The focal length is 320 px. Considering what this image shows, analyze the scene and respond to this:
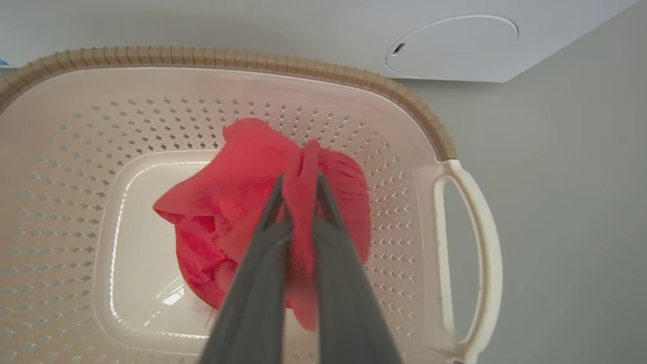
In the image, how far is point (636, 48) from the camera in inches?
17.79

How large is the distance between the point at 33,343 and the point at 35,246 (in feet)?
0.212

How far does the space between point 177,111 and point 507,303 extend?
390mm

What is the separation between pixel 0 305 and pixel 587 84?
2.114 ft

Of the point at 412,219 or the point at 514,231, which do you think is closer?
the point at 412,219

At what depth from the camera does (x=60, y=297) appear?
238mm

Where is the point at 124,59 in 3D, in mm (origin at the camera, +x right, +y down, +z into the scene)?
(-131, -80, 196)

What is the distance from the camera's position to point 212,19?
0.240 metres

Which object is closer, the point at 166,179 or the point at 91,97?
the point at 91,97

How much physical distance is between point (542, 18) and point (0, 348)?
1.454 ft

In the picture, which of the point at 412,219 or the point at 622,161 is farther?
the point at 622,161

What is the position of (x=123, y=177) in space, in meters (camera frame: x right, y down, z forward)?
(-0.201, -0.004, 0.308)

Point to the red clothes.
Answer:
(232, 196)

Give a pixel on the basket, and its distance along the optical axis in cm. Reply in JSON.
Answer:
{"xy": [186, 57], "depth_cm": 20.0}

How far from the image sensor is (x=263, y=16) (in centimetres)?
24.1

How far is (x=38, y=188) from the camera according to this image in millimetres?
213

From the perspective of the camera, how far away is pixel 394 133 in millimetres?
244

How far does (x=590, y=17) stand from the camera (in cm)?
25.0

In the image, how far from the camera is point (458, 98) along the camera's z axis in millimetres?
395
